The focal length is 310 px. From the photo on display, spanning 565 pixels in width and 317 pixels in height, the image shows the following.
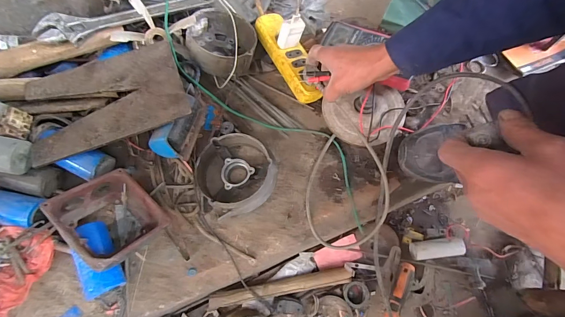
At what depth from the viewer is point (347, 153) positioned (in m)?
0.543

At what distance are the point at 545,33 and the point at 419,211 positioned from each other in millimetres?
409

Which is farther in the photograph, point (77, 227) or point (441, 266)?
point (441, 266)

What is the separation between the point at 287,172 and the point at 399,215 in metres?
0.293

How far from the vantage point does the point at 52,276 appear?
45.6 centimetres

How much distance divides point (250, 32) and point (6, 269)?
541 mm

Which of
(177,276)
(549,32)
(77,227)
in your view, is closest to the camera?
(549,32)

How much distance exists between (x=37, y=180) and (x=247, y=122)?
33.3 centimetres

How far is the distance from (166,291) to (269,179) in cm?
23.1

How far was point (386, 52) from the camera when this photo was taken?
409mm

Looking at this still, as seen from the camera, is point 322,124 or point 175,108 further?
point 322,124

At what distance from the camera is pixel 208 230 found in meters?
0.481

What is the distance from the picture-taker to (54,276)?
457 mm

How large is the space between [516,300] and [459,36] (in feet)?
1.786

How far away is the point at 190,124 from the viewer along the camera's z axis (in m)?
0.505

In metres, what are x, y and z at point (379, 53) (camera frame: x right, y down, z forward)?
(0.131, -0.142, 0.413)

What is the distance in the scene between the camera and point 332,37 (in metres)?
0.573

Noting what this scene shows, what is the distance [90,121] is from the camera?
1.512 ft

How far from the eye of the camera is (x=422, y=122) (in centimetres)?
55.4

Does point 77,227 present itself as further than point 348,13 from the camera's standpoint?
No

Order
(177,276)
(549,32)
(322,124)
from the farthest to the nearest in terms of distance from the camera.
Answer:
(322,124) → (177,276) → (549,32)

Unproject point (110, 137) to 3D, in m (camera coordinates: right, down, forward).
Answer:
(-0.253, -0.030, 0.451)

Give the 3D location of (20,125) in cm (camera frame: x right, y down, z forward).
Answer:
(-39.5, -5.0, 46.0)
